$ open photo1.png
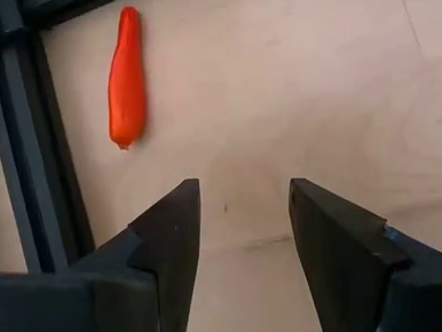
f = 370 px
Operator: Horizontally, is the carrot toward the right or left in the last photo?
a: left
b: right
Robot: a
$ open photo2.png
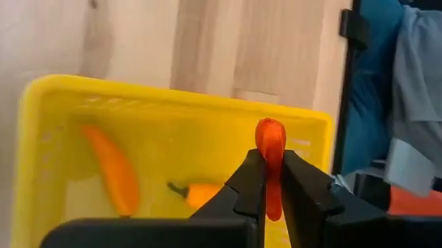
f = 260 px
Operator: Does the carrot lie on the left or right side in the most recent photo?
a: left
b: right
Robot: a
